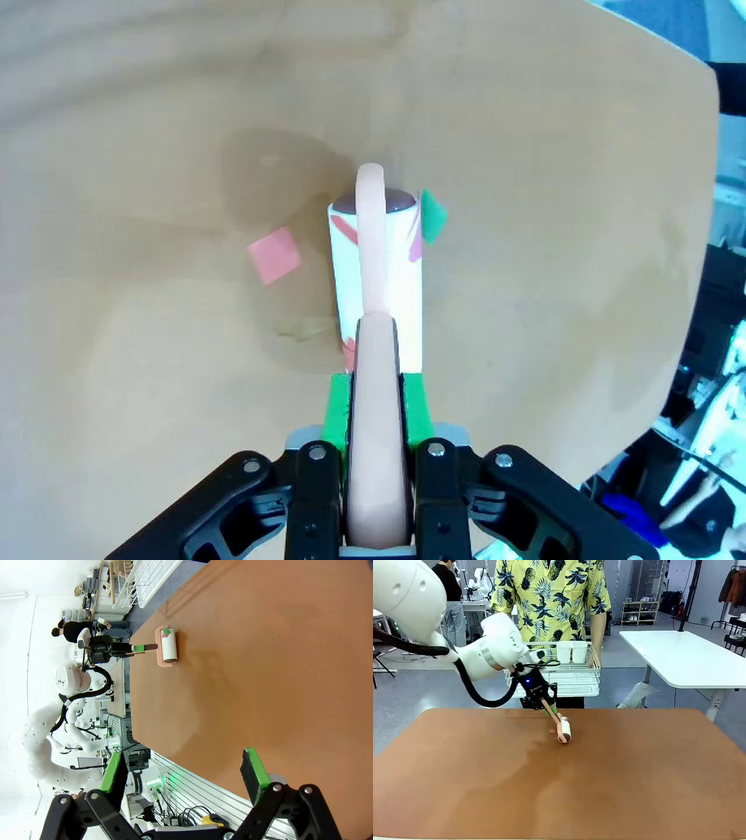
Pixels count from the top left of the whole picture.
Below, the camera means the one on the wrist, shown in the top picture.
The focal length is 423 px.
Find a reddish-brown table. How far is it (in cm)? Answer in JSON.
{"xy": [559, 233], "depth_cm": 31.1}
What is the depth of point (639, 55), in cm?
30.1
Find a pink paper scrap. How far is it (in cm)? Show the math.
Pixel: (274, 253)
Edges: (254, 266), (296, 245)
Size in the image = √((296 - 254)² + (266 - 245)²) = 47 px
Real size ≈ 2.4 cm
Distance = focal length · real size / size in the image = 423 · 2.4 / 47 = 21.6 cm
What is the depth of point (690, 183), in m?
0.41
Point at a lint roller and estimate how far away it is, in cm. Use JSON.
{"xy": [375, 274], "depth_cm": 16.0}
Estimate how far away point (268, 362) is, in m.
0.23
